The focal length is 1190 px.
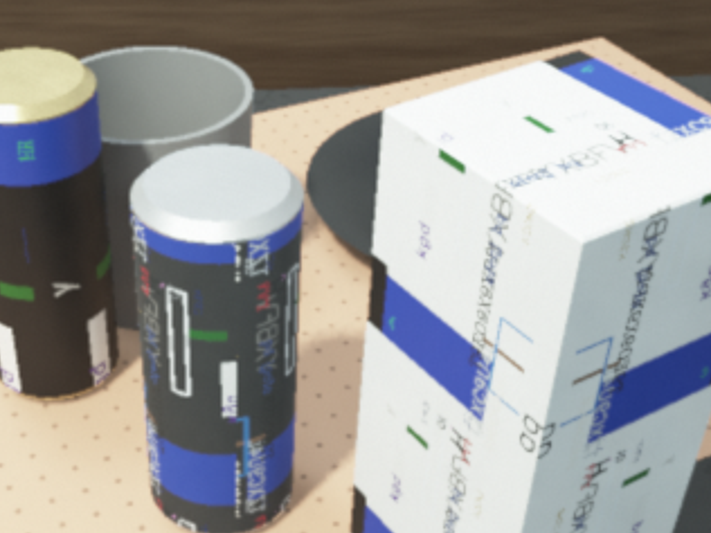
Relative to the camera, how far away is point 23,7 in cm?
101.3

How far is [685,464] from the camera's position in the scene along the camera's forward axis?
1.156ft

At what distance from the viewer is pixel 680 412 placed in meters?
0.334

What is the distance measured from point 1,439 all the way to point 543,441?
241mm

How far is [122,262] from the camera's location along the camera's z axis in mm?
494

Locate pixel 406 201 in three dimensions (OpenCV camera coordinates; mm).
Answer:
(13, -17, 315)

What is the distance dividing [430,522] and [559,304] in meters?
0.105

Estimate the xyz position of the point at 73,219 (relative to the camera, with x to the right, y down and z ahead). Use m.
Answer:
(-0.103, -0.018, 0.427)

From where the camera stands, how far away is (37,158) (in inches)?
15.97

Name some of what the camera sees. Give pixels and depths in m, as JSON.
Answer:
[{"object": "can", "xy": [39, 219], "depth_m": 0.419}, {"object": "box", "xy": [543, 358], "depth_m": 0.288}]

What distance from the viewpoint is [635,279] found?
0.286m

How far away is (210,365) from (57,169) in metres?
0.098

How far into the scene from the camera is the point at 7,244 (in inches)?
16.72

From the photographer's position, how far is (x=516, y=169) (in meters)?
0.288
